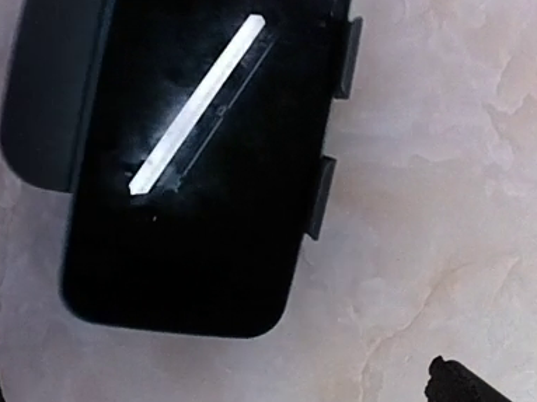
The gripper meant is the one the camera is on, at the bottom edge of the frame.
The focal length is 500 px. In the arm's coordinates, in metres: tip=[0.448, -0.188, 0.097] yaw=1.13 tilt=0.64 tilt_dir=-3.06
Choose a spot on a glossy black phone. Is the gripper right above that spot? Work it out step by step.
Glossy black phone: at (226, 28)
Going straight down, the gripper lands at: (294, 314)
Gap right in the image ≈ -0.006 m
Gap up in the image ≈ 0.089 m
Image right, in the arm's axes = (cos(yaw), sin(yaw)) = (cos(1.13), sin(1.13)) = (0.427, 0.904)
Image up, in the arm's axes = (-sin(yaw), cos(yaw)) = (-0.904, 0.427)
Move = gap right × image right + gap up × image up = -0.006 × (0.427, 0.904) + 0.089 × (-0.904, 0.427) = (-0.083, 0.033) m
Target = tip + move = (0.448, -0.188) + (-0.083, 0.033) = (0.365, -0.155) m
Distance to move = √((-0.083)² + 0.033²) = 0.089 m
Lined up (within 0.02 m)? 0.089 ≥ 0.02, so no
